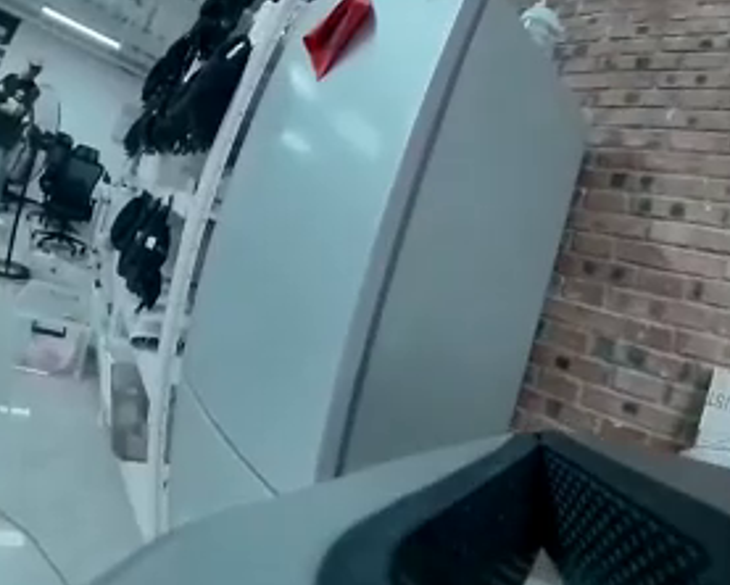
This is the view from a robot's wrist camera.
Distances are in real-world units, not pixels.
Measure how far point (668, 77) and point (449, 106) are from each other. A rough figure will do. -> Straight line: 722 millimetres.
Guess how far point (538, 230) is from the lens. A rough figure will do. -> Roughly 769 millimetres from the viewpoint.
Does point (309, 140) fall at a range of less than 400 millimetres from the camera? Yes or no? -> no
